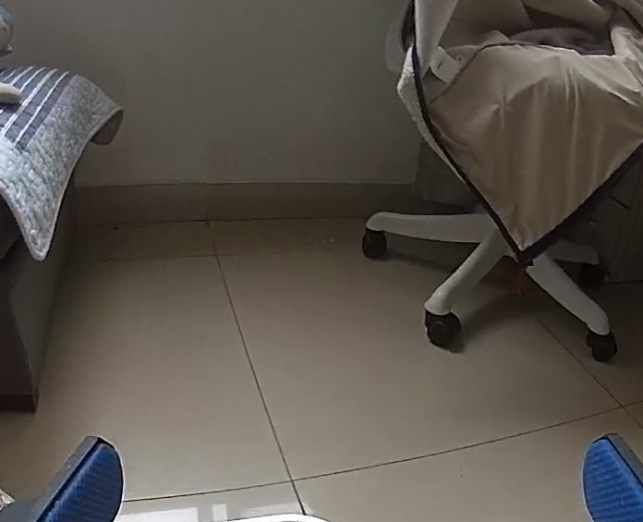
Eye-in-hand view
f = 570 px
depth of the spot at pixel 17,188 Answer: 56.4 cm.
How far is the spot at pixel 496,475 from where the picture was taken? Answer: 72.5 cm.
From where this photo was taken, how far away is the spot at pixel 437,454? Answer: 75.3 cm.
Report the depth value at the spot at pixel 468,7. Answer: 76.9 cm.
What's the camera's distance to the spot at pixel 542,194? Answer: 74.6 cm.
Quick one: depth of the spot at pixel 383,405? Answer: 83.2 cm.
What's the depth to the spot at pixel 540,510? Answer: 67.4 cm.
